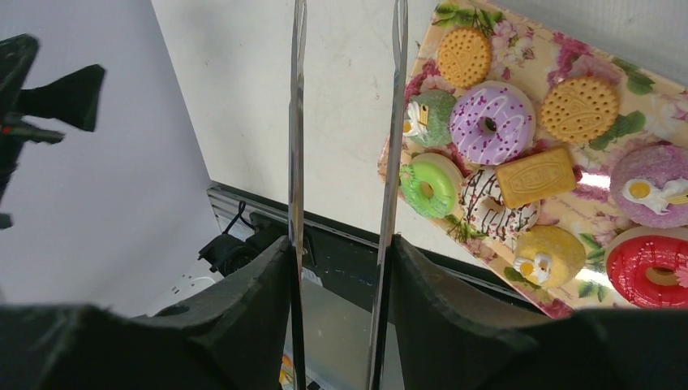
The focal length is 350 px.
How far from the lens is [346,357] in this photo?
2.368ft

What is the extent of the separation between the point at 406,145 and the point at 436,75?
0.09m

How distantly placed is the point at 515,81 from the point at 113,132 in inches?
29.53

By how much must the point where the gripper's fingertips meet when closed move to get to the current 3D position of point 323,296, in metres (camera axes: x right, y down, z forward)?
(-0.040, 0.173, 0.533)

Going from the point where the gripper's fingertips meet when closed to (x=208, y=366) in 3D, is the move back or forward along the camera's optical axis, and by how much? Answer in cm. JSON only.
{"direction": "back", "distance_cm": 9.5}

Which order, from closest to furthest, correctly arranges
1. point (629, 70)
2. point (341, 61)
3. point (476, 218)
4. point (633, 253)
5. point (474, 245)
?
1. point (629, 70)
2. point (633, 253)
3. point (476, 218)
4. point (474, 245)
5. point (341, 61)

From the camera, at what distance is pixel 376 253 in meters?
0.52

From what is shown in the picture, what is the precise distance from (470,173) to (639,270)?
14.2 centimetres

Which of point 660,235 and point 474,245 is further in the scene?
point 474,245

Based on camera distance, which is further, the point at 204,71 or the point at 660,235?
the point at 204,71

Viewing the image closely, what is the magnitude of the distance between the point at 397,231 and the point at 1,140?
42.6 cm

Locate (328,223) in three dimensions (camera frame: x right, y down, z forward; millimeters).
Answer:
(-26, 42, 578)

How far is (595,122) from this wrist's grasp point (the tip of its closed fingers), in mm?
219

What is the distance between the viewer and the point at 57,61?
630 millimetres

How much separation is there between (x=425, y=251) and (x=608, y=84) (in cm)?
26.5

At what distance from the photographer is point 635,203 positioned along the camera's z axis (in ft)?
0.77

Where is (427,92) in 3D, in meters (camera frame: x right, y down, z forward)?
(0.079, -0.101, 0.333)

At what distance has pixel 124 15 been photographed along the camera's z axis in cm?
68.4

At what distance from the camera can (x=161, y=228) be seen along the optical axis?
2.725ft

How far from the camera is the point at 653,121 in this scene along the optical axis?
23.6 centimetres

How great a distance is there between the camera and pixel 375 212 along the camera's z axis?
1.567 ft

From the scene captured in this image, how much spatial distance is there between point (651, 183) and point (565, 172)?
5.8 centimetres

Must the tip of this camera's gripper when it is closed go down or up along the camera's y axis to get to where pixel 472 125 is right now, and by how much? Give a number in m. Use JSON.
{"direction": "up", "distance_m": 0.079}

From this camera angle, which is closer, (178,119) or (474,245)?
(474,245)

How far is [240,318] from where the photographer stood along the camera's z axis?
0.07 m

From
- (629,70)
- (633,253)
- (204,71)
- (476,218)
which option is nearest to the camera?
(629,70)

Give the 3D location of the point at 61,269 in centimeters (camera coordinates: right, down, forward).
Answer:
(-57.3, 14.4, 70.1)
